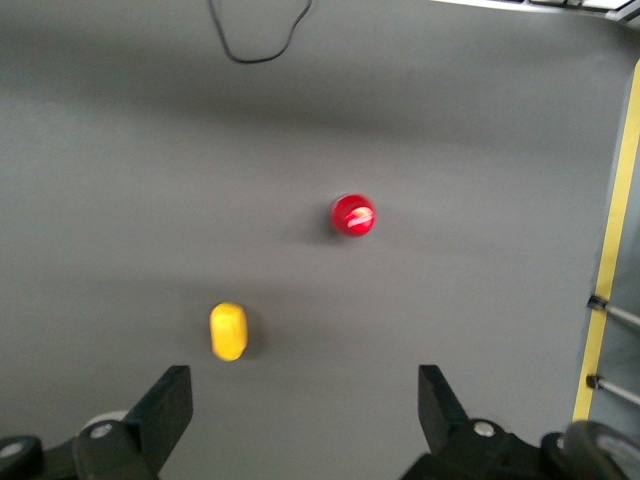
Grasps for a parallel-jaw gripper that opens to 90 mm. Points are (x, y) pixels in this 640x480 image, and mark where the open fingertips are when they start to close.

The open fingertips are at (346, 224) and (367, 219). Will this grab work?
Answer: No

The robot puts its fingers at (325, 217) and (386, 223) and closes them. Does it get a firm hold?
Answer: Yes

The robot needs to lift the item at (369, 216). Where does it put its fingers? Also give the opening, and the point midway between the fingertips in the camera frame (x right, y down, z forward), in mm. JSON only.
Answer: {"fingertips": [[345, 245], [362, 190]], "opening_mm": 60, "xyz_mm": [30, -24, 404]}

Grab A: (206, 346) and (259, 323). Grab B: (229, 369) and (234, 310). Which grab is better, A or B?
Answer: A

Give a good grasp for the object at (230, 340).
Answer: [[209, 330], [253, 328]]

